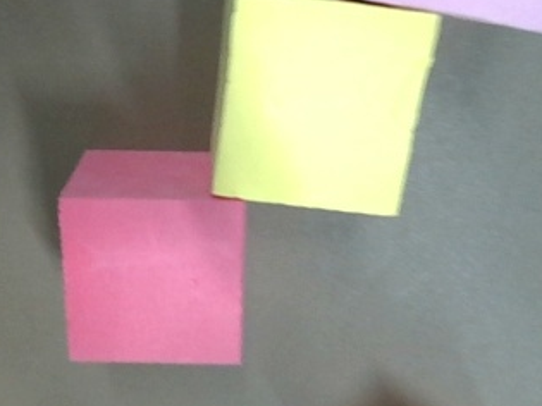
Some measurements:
Between the pink block at (153,248) and the yellow block at (322,73), which would max() with key set to pixel x return, the yellow block at (322,73) or the pink block at (153,248)? Answer in JSON.
Answer: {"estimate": "the yellow block"}
In a coordinate system for this image where y increases upward, would the yellow block at (322,73) get a lower y value than the pink block at (153,248)? Answer in JSON.
Answer: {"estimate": "no"}
Moving rightward in the image from the yellow block at (322,73), is the gripper heading away from or toward the pink block at (153,248)? Answer in JSON.
Answer: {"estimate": "away from"}
